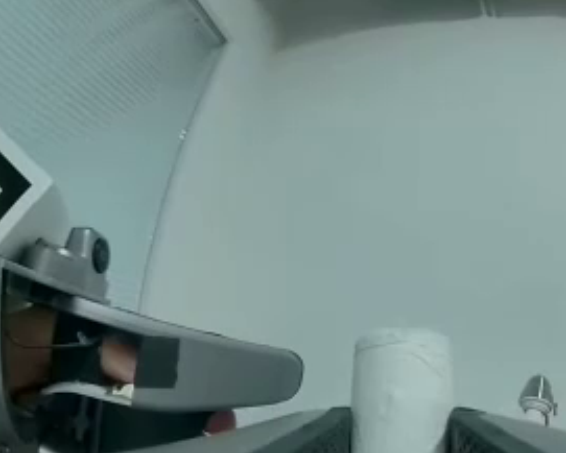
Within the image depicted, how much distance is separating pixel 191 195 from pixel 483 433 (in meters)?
1.194

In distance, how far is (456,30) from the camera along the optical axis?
4.049 ft

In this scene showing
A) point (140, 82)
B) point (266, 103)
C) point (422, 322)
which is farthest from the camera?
point (266, 103)

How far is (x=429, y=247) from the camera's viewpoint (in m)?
0.924

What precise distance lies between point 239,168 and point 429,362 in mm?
1397

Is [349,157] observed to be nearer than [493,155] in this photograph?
No

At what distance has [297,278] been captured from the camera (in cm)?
110.7

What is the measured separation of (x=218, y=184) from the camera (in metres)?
1.303

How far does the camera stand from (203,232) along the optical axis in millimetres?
1211

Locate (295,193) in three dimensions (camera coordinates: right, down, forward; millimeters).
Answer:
(46, -129, 1252)

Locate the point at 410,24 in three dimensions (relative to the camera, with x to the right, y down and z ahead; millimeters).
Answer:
(569, -1056, 1377)

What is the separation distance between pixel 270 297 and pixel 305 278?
145 mm

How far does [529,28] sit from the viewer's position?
1059 millimetres

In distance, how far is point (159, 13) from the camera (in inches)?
42.80

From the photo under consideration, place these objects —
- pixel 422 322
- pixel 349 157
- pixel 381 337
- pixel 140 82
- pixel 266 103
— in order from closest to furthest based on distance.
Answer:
1. pixel 381 337
2. pixel 422 322
3. pixel 140 82
4. pixel 349 157
5. pixel 266 103

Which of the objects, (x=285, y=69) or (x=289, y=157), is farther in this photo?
(x=285, y=69)

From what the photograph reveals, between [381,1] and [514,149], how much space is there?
4.151ft

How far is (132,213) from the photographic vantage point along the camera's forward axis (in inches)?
39.11

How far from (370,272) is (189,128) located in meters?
0.837

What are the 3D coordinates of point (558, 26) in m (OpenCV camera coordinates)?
(1.220, -1.040, 0.990)

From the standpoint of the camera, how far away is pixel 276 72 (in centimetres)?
162.5

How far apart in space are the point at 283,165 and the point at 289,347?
716 mm
